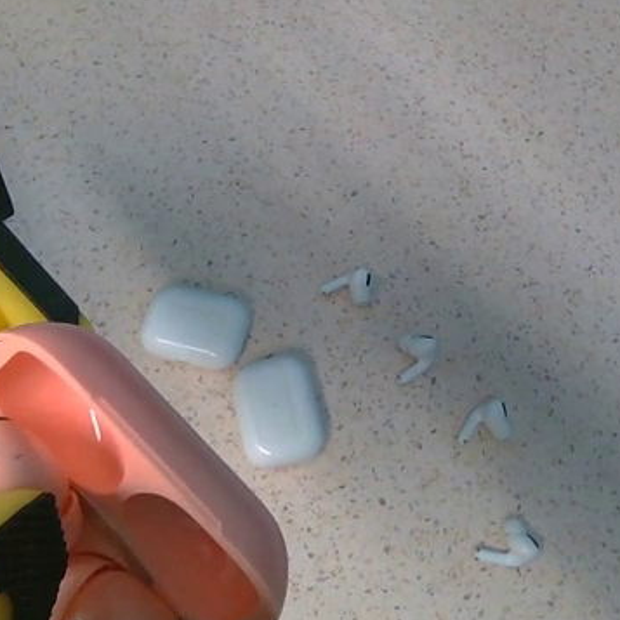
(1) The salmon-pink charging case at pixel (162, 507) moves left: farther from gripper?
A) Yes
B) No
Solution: A
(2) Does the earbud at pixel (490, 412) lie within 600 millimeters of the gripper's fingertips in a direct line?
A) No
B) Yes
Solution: B
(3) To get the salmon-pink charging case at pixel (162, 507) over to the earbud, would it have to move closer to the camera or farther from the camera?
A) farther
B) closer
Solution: A
